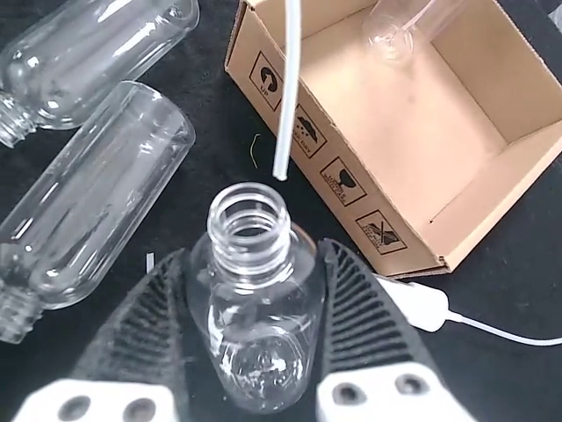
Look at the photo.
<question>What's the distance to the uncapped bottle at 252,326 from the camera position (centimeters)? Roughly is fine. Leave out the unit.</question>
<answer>11</answer>
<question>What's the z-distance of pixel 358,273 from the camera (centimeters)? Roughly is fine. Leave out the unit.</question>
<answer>11</answer>
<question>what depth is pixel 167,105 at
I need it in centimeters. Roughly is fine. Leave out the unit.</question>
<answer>18</answer>
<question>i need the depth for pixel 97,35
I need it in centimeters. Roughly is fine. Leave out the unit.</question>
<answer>18</answer>
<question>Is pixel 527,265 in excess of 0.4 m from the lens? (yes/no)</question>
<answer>No.</answer>
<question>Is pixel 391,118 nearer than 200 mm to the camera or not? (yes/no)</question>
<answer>No.</answer>
